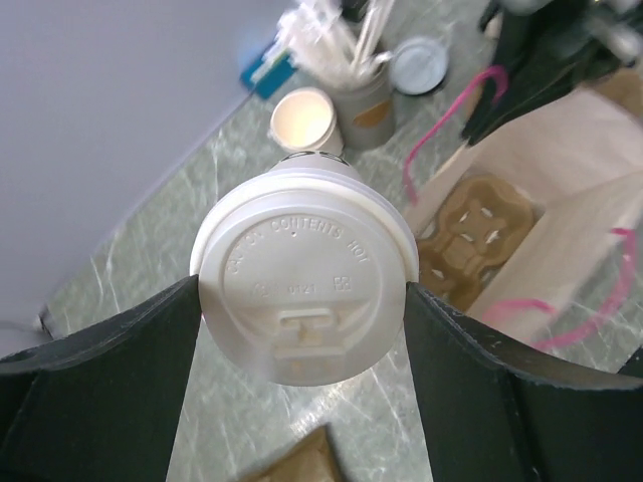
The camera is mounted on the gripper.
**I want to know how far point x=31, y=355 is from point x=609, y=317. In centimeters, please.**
59.6 cm

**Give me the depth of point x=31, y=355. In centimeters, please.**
7.7 cm

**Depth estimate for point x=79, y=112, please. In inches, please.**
21.5 in

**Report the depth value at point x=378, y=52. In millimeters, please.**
527 mm

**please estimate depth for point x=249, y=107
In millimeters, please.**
732 mm

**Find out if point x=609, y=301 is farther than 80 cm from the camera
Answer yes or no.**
no

